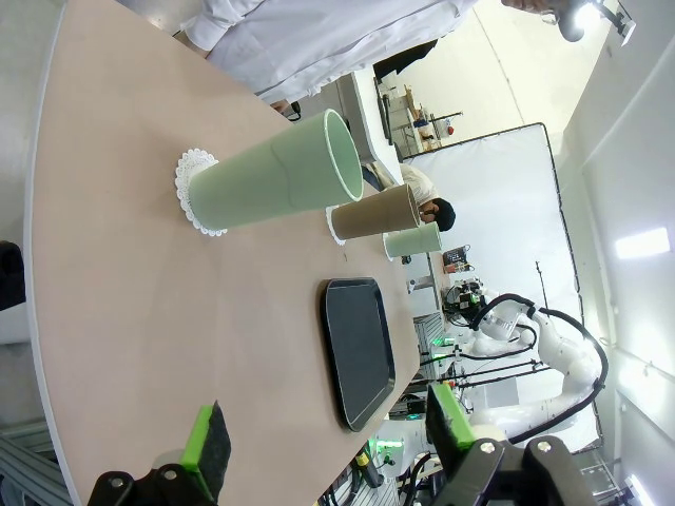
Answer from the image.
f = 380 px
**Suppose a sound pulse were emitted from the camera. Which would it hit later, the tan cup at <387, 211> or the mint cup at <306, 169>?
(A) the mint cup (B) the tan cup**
(B)

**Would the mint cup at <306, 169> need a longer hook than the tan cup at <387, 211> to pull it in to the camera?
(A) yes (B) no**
(B)

